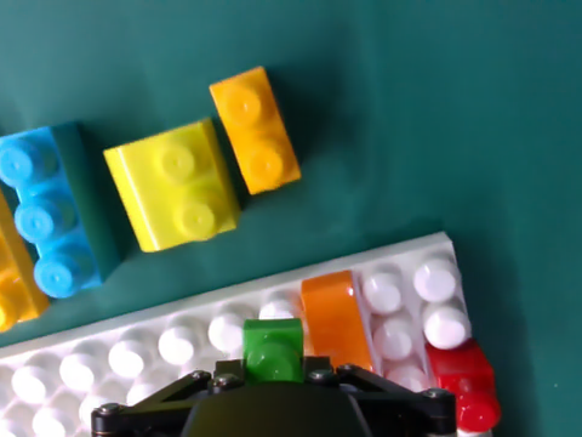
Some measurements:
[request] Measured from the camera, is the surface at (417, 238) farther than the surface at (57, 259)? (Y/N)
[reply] Y.
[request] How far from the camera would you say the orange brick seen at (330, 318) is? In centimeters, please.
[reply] 32.3
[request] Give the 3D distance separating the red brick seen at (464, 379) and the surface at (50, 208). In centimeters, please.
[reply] 25.2
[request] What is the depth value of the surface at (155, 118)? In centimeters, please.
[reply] 33.9
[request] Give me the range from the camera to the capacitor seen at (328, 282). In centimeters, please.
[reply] Can't see any capacitor.
